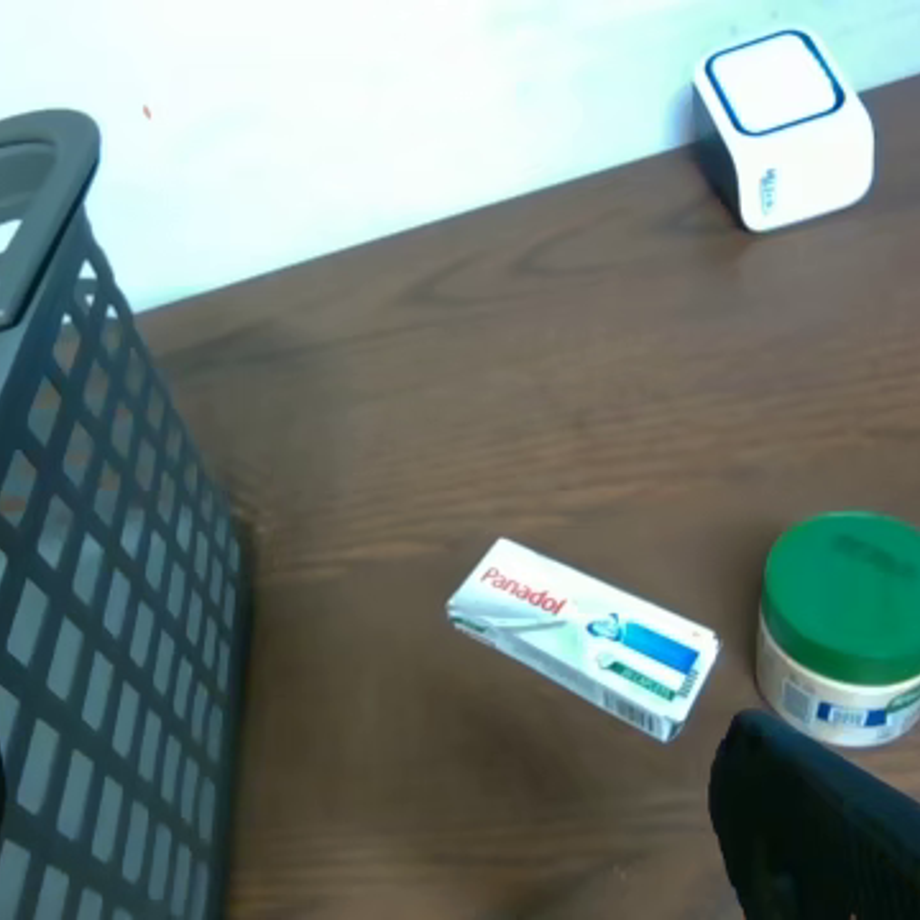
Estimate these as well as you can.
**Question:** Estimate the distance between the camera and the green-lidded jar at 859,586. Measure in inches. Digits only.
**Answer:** 12.2

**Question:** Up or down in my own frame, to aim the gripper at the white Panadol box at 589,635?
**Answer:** down

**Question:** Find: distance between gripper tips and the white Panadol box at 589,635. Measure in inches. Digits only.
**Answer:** 12.5

